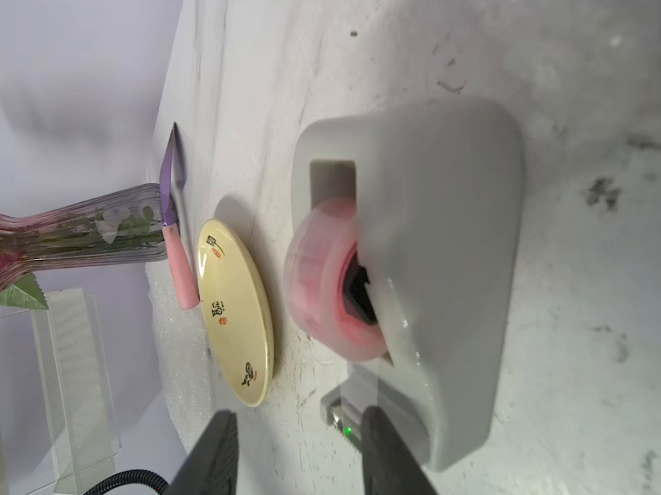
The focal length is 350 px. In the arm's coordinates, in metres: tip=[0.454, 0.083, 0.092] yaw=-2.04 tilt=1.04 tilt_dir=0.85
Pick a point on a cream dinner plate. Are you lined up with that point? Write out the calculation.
Cream dinner plate: pixel (232, 294)
Where the gripper would land, going straight down: (407, 377)
Offset right in the picture ≈ -0.237 m
Offset up in the picture ≈ -0.070 m, ignoring height (the point only appears above the landing spot because of the viewpoint)
Picture right, in the arm's axes = (cos(yaw), sin(yaw)) = (cos(-2.04), sin(-2.04)) = (-0.452, -0.892)
Picture up, in the arm's axes = (-sin(yaw), cos(yaw)) = (0.892, -0.452)
Move = offset right · picture right + offset up · picture up = -0.237 · (-0.452, -0.892) + (-0.070) · (0.892, -0.452) = (0.045, 0.243) m
Target = tip + move = (0.454, 0.083) + (0.045, 0.243) = (0.499, 0.326) m
Distance to move = √(0.045² + 0.243²) = 0.247 m
Lined up (within 0.02 m)? 0.247 ≥ 0.02, so no
